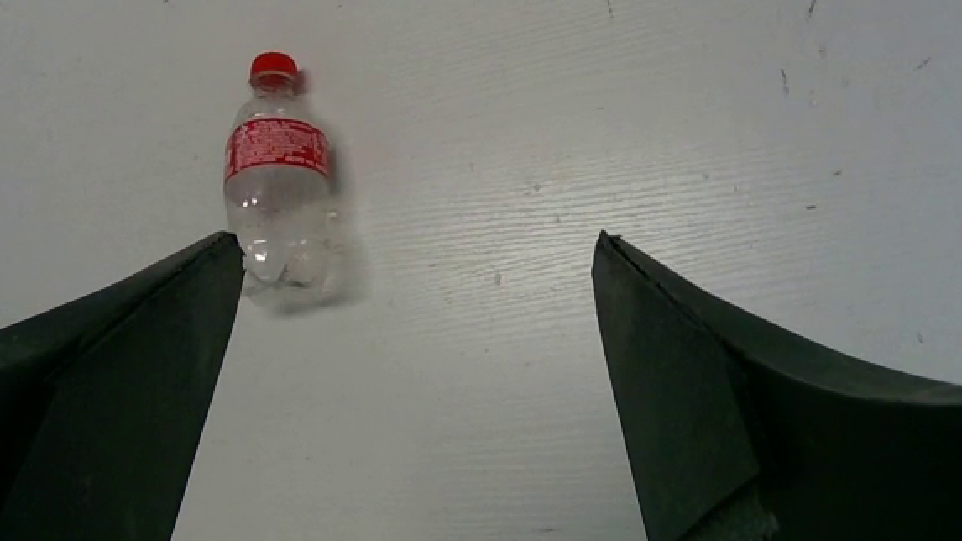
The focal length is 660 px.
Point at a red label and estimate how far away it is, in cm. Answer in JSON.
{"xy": [266, 141], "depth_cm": 37.7}
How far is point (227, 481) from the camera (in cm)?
39.0
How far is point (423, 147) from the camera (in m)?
0.404
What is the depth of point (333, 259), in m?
0.405
